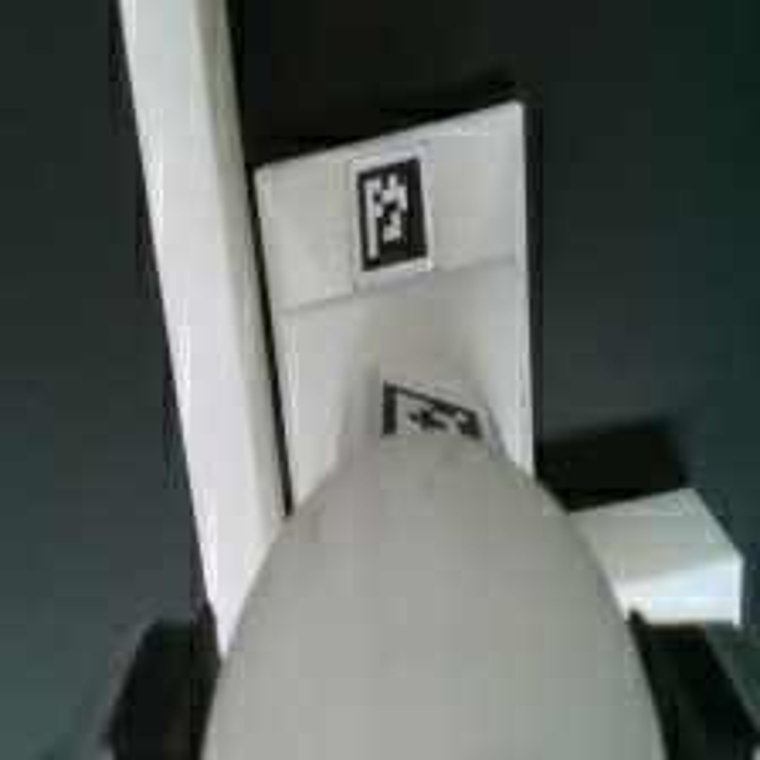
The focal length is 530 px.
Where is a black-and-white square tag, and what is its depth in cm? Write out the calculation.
Position in the image: (388, 191)
Opposite edges: (355, 218), (430, 215)
Span in the image = √((430 − 355)² + (218 − 215)²) = 75 px
Real span ≈ 2.3 cm
Depth = focal length × real span ÷ span in the image = 530 × 2.3 ÷ 75 = 16.3 cm
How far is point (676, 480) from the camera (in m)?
0.199
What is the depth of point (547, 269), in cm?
18.5
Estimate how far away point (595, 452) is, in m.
0.197
